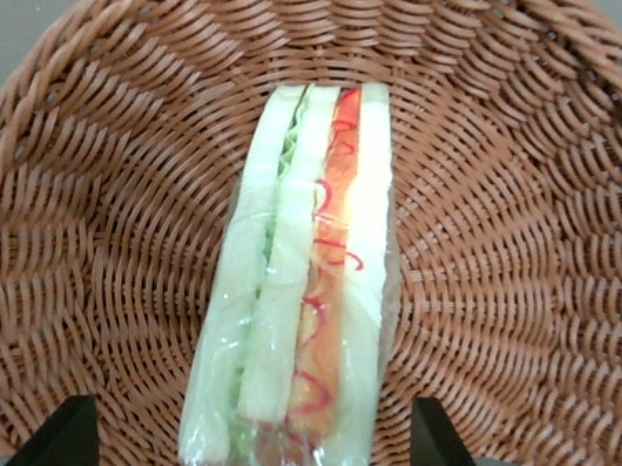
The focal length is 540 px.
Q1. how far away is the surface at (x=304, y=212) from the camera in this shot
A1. The surface at (x=304, y=212) sits about 169mm away.

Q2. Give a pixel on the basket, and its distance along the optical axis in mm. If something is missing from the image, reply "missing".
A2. (x=76, y=213), 232mm

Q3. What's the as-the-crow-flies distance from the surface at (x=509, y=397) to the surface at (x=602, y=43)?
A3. approx 155mm

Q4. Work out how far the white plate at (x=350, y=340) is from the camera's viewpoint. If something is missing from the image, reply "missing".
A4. missing

